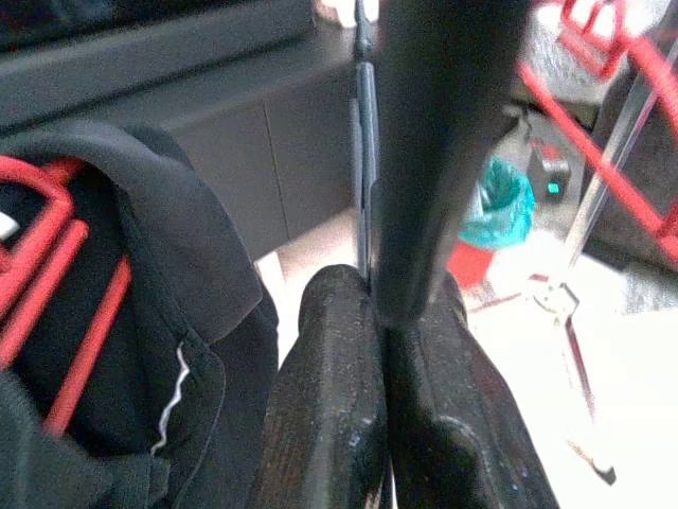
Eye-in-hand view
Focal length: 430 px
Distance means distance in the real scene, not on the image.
Operator: dist point <484, 374> to point <570, 351>? Tell me briefly.
Robot: About 77.3cm apart.
Operator: dist point <620, 185> to point <514, 176>? Tell me briefly.
Robot: About 73.6cm apart.
Operator: dist point <620, 490> to point <270, 231>? Tell me briefly.
Robot: About 79.8cm apart.
Operator: Please report the distance between the lens and point <570, 351>. Tell me briefly.
Robot: 72.4cm or so.
Operator: Less than 200cm between the lens and point <514, 176>? Answer yes or no.
Robot: Yes.
Operator: What's the camera's distance to point <484, 374>? Answer in a sentence.
Robot: It's 6.1cm away.
Operator: Depth estimate for point <270, 231>, please. Tell me briefly.
Robot: 88.2cm from the camera.
